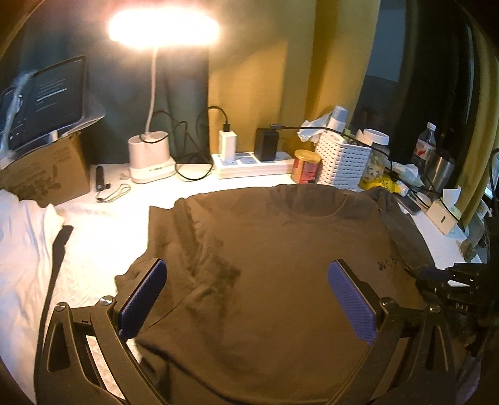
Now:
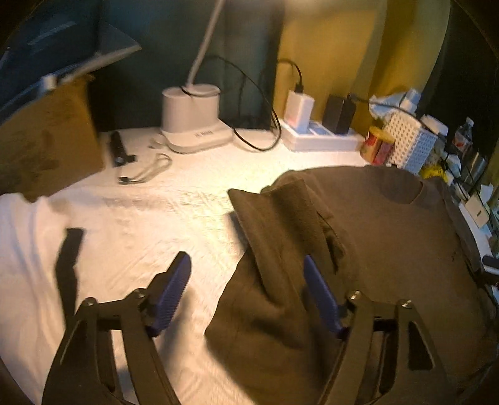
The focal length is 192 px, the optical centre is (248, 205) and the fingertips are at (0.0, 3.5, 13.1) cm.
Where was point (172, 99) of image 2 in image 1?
[133, 145]
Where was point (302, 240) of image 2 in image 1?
[184, 247]
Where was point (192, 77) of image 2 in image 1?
[148, 127]
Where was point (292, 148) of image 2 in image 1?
[218, 177]
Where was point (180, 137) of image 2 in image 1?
[139, 172]
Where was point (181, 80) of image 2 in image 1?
[141, 130]
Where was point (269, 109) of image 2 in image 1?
[207, 147]
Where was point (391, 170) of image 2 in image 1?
[307, 187]
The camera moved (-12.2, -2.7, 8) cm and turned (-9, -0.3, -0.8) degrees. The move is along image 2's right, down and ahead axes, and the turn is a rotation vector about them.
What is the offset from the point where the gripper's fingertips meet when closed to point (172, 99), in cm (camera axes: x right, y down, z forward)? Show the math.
Same point in image 1: (133, 145)
Lens distortion: too large to triangulate
Depth by eye ≈ 21.9 cm
Right of the camera ≈ -10.3 cm
Down from the camera ≈ -14.6 cm
From the fingertips = (right, down, depth) - fingertips = (-10.3, -14.6, 21.9) - (0.0, 3.5, 13.1) = (-10.3, -18.1, 8.8) cm
Is that point where the fingertips would close? no
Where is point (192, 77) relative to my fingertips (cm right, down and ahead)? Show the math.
Same point in image 1: (148, 127)
Lens distortion: too large to triangulate
Depth by eye ≈ 23.1 cm
Right of the camera ≈ -8.2 cm
Down from the camera ≈ -19.2 cm
From the fingertips = (right, down, depth) - fingertips = (-8.2, -19.2, 23.1) - (0.0, 3.5, 13.1) = (-8.2, -22.7, 10.0) cm
Is that point where the fingertips would close? no
